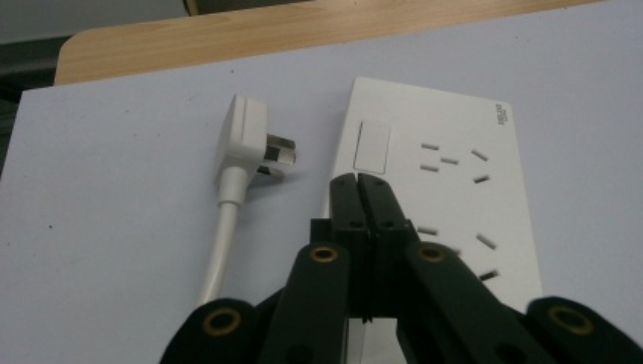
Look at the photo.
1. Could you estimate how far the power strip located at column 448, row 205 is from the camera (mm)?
Close to 137 mm.
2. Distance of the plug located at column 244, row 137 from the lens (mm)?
Looks like 140 mm.
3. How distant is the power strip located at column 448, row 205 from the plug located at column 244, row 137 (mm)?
Estimated: 90 mm.
